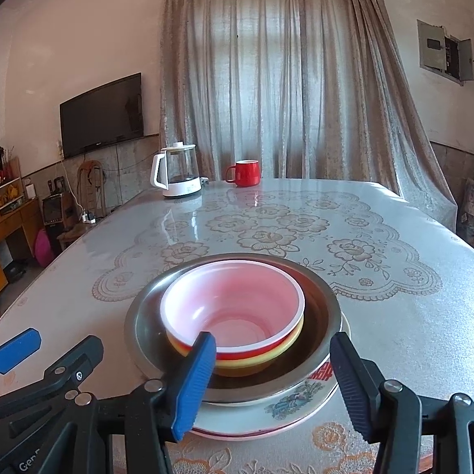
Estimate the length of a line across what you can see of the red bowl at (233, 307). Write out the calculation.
Physical size ~ 11.1 cm
Edge pixels: (160, 309), (304, 309)
Size in pixels = 304 - 160 = 144 px
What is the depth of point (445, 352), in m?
0.226
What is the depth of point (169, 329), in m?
0.164
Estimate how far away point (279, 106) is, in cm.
164.9
